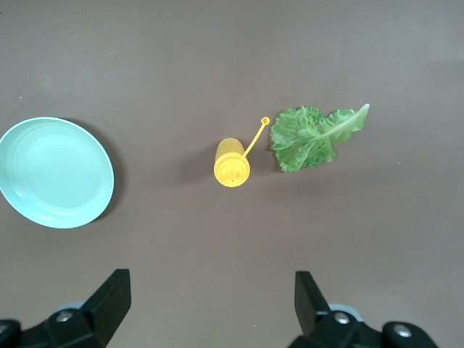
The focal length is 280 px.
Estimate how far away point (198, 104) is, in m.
0.48
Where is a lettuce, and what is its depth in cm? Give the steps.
Pixel: (303, 134)
Edges: (319, 110), (321, 162)
Size in the image = √((321 − 319)² + (162 − 110)²) = 52 px
Actual size ≈ 9.4 cm
Depth = focal length × actual size / size in the image = 280 × 9.4 / 52 = 50.6 cm
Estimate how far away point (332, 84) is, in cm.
48.1
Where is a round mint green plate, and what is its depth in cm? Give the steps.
Pixel: (56, 177)
Edges: (56, 118), (56, 228)
Size in the image = 228 − 118 = 110 px
Actual size ≈ 19.9 cm
Depth = focal length × actual size / size in the image = 280 × 19.9 / 110 = 50.7 cm
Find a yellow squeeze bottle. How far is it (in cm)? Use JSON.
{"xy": [230, 162], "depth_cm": 35.9}
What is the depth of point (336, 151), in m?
0.51
